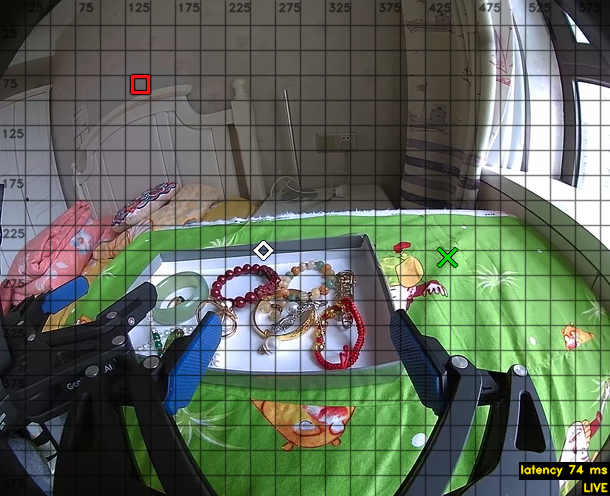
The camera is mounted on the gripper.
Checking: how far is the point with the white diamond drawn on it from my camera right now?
Around 0.291 m.
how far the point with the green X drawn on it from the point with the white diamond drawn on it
Around 0.234 m.
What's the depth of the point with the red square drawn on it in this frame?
Around 0.792 m.
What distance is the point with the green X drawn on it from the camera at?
Around 0.261 m.
